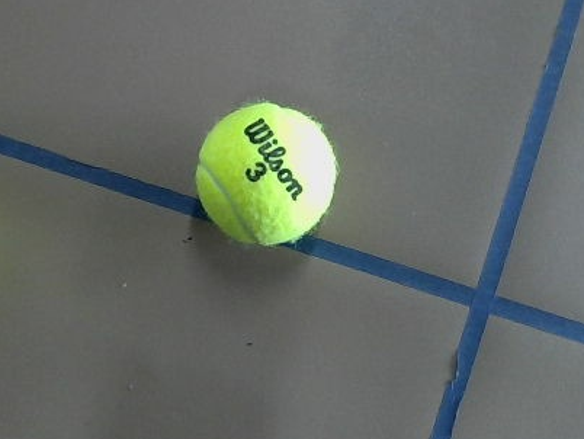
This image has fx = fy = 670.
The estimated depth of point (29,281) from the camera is 36 cm.
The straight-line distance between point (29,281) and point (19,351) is 4 cm.
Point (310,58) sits 37 cm from the camera.
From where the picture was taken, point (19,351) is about 36 cm away.
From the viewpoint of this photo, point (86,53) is 37 cm away.
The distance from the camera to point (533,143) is 36 cm.
